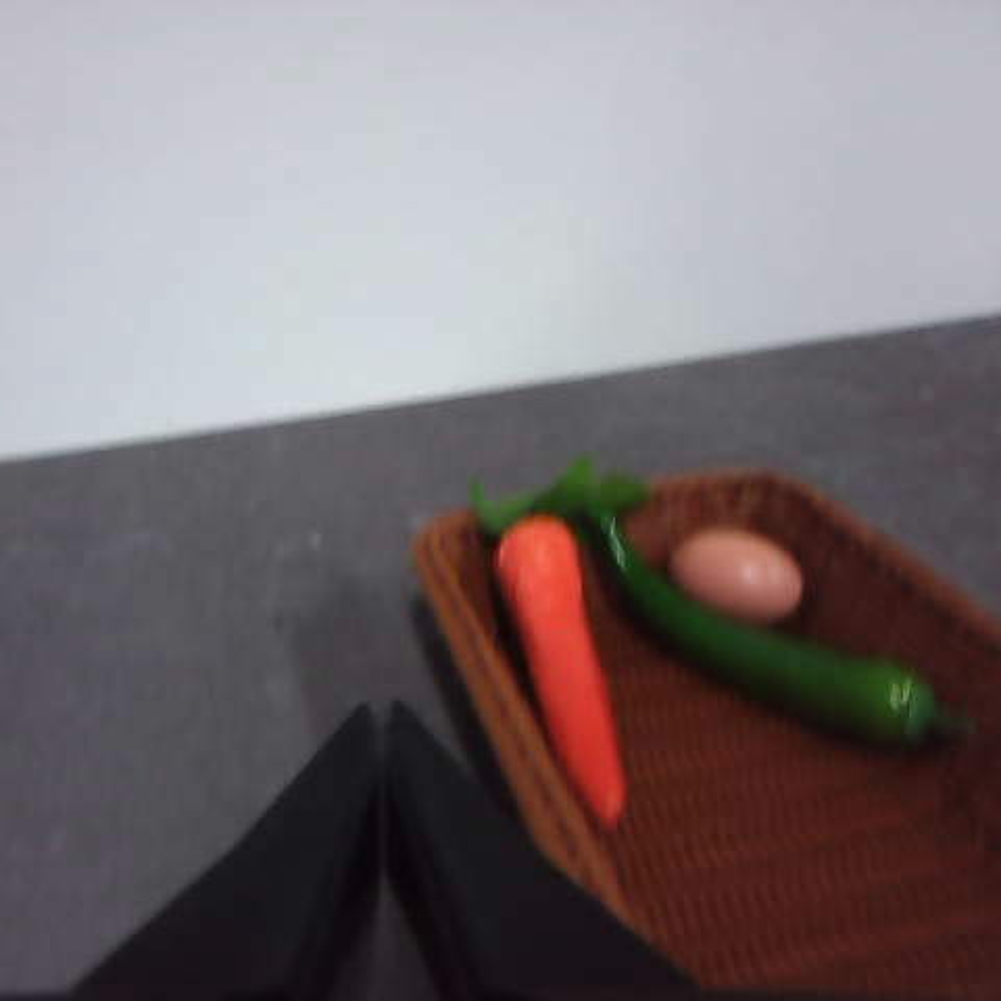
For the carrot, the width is 1.1 inches.
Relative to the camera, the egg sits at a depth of 16.8 inches.
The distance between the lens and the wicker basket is 13.5 inches.
